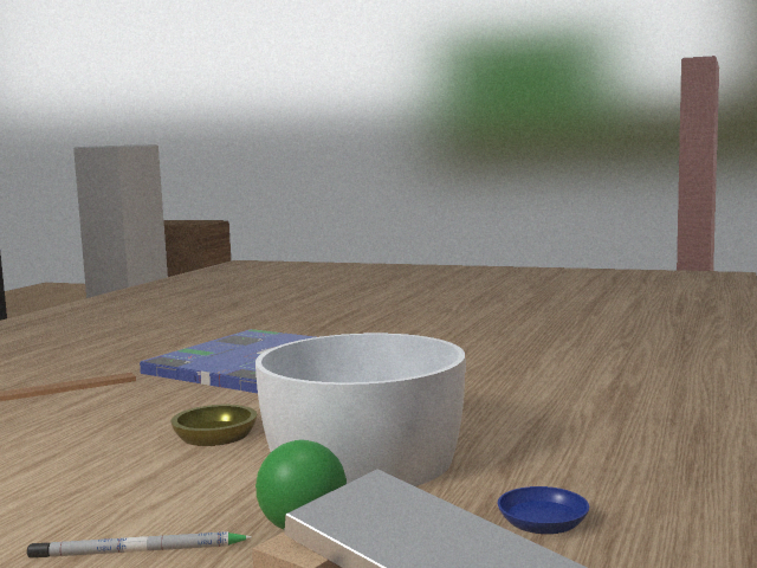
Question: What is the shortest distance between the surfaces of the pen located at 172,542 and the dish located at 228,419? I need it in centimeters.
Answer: 16 centimeters

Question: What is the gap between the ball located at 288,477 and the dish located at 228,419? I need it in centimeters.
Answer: 13 centimeters

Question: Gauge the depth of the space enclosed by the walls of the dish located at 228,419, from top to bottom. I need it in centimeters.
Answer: 1 centimeter

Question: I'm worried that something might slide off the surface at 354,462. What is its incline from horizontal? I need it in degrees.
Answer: 79°

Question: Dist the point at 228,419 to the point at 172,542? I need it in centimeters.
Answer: 22 centimeters

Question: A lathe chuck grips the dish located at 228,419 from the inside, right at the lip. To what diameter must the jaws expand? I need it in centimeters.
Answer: 6 centimeters

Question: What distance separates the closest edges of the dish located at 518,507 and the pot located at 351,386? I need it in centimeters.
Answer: 6 centimeters

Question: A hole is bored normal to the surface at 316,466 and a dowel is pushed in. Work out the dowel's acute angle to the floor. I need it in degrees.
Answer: 42°

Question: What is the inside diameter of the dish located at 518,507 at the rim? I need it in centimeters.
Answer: 5 centimeters

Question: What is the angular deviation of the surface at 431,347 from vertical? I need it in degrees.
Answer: 1°

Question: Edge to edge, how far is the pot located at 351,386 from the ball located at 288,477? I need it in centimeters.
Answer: 2 centimeters

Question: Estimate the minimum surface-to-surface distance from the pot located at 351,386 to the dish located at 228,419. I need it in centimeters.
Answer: 3 centimeters

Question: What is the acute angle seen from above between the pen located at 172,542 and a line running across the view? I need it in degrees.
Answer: 4°

